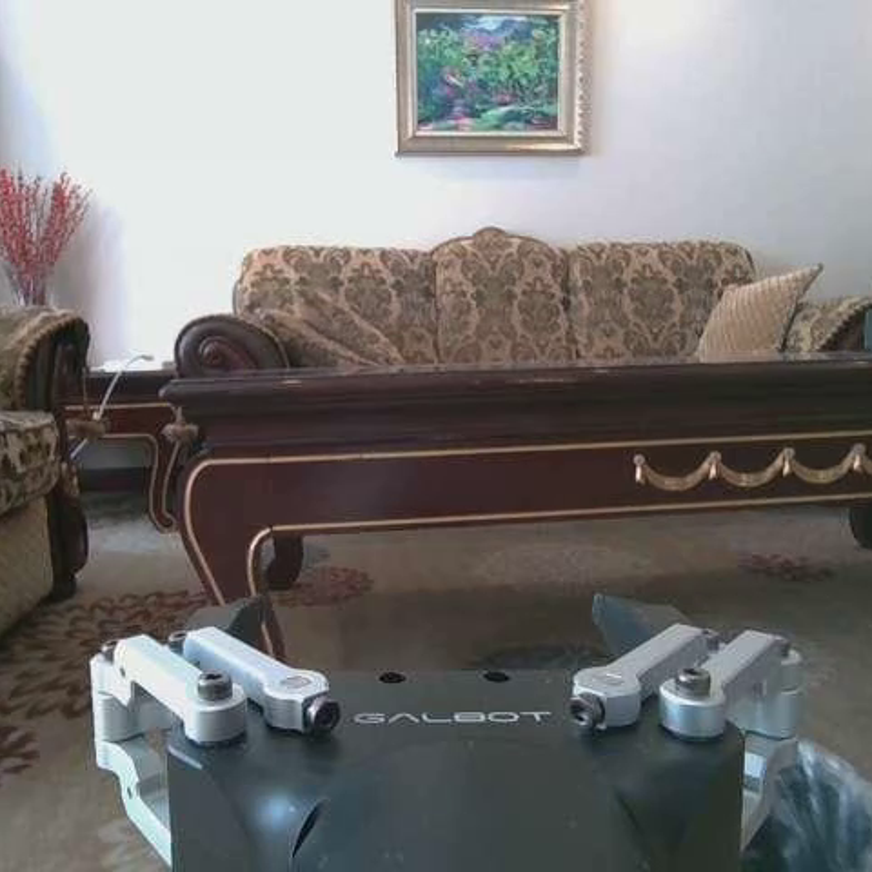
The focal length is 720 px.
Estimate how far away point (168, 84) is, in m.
2.871
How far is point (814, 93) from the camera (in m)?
3.110
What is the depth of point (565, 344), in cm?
280.3
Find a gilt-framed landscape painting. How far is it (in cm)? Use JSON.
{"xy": [493, 77], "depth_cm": 297.8}
